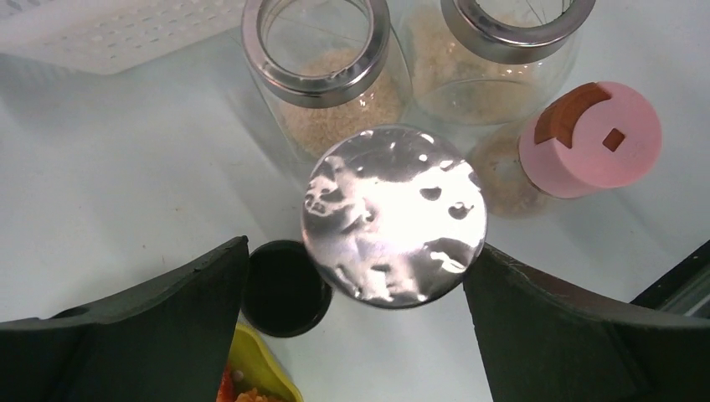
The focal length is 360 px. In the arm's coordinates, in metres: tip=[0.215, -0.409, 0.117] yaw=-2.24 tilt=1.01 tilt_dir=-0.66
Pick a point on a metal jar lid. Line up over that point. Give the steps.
Metal jar lid: pixel (395, 221)
Where the gripper would land: (353, 247)
Error right in the picture ≈ 0.014 m
Error up in the picture ≈ 0.007 m
Picture right, in the arm's axes = (cos(yaw), sin(yaw)) = (cos(-2.24), sin(-2.24)) = (-0.620, -0.784)
Picture up, in the arm's axes = (-sin(yaw), cos(yaw)) = (0.784, -0.620)
Move = error right * picture right + error up * picture up = 0.014 * (-0.620, -0.784) + 0.007 * (0.784, -0.620) = (-0.003, -0.015) m
Goal = tip + move = (0.215, -0.409) + (-0.003, -0.015) = (0.212, -0.424) m
Length of the move = sqrt((-0.003)^2 + (-0.015)^2) = 0.015 m
Lined up already (within 0.02 m)? 0.015 < 0.02, so yes
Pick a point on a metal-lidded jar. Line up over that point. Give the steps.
Metal-lidded jar: pixel (321, 45)
Where the gripper would land: (353, 247)
Error right in the picture ≈ -0.016 m
Error up in the picture ≈ 0.092 m
Picture right, in the arm's axes = (cos(yaw), sin(yaw)) = (cos(-2.24), sin(-2.24)) = (-0.620, -0.784)
Picture up, in the arm's axes = (-sin(yaw), cos(yaw)) = (0.784, -0.620)
Move = error right * picture right + error up * picture up = -0.016 * (-0.620, -0.784) + 0.092 * (0.784, -0.620) = (0.082, -0.044) m
Goal = tip + move = (0.215, -0.409) + (0.082, -0.044) = (0.297, -0.453) m
Length of the move = sqrt(0.082^2 + (-0.044)^2) = 0.093 m
Lined up already (within 0.02 m)? 0.093 >= 0.02, so no
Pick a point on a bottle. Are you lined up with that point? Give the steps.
Bottle: pixel (580, 151)
Where the gripper would land: (353, 247)
Error right in the picture ≈ 0.096 m
Error up in the picture ≈ 0.040 m
Picture right, in the arm's axes = (cos(yaw), sin(yaw)) = (cos(-2.24), sin(-2.24)) = (-0.620, -0.784)
Picture up, in the arm's axes = (-sin(yaw), cos(yaw)) = (0.784, -0.620)
Move = error right * picture right + error up * picture up = 0.096 * (-0.620, -0.784) + 0.040 * (0.784, -0.620) = (-0.028, -0.100) m
Goal = tip + move = (0.215, -0.409) + (-0.028, -0.100) = (0.187, -0.509) m
Length of the move = sqrt((-0.028)^2 + (-0.100)^2) = 0.104 m
Lined up (within 0.02 m)? 0.104 >= 0.02, so no
